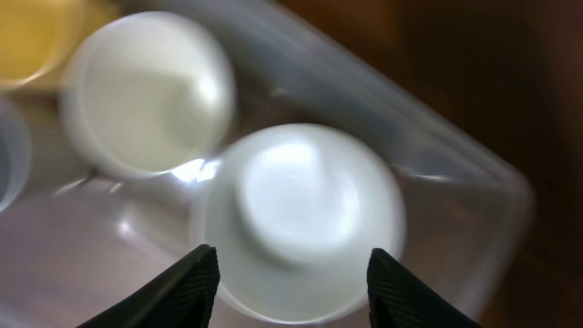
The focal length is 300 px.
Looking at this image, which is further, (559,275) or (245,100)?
(559,275)

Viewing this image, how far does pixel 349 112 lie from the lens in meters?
0.23

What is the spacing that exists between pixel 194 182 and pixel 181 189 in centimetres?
1.1

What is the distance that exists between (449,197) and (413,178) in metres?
0.04

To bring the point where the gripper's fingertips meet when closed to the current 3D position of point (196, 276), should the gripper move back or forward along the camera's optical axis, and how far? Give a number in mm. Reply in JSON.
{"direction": "back", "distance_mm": 17}

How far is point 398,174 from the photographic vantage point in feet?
0.79

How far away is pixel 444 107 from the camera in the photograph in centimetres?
24.0

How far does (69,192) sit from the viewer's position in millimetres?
224

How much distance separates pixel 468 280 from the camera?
0.825ft

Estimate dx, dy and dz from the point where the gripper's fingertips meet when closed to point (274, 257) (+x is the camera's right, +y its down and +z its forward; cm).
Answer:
(-1.0, 3.0, 10.7)

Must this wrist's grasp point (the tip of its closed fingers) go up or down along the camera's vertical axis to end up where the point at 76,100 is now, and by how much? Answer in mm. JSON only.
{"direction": "up", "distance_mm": 64}

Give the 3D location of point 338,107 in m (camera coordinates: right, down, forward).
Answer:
(0.039, -0.043, 0.234)

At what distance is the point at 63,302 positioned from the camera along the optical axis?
230 mm

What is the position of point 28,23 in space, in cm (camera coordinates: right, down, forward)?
(-12.2, -6.5, 13.7)

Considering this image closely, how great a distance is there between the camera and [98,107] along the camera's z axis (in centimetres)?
14.0

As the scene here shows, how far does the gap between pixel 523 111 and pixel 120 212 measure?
33.7 centimetres

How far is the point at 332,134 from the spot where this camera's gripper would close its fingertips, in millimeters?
96

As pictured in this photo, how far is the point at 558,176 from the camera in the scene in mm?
251

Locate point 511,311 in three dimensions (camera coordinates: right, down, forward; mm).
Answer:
(194, 130, 256)

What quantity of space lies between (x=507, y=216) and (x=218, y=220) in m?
0.24

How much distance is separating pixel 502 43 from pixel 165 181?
0.29m

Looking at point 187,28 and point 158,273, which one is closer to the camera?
point 187,28

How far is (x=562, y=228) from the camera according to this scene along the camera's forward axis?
25.4 cm

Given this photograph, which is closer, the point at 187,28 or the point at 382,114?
the point at 187,28

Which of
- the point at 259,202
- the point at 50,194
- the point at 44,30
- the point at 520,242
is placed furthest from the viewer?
the point at 520,242

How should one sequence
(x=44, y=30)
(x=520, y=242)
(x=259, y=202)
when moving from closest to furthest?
(x=44, y=30)
(x=259, y=202)
(x=520, y=242)
